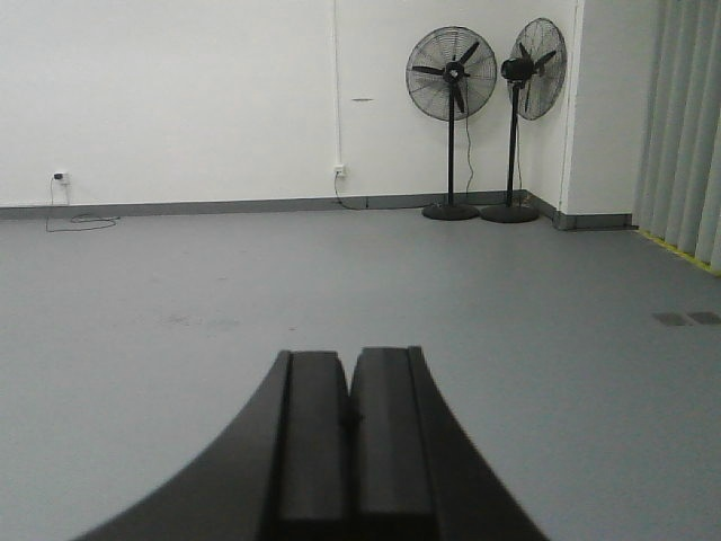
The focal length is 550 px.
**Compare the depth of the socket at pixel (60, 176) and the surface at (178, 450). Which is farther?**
the socket at pixel (60, 176)

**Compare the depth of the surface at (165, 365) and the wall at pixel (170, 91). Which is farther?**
the wall at pixel (170, 91)

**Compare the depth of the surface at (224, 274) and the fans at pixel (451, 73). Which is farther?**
the fans at pixel (451, 73)

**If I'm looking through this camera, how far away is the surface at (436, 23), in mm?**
3712 mm

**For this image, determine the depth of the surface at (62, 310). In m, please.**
2.531 m

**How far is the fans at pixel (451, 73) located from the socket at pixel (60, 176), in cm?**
282.1 cm

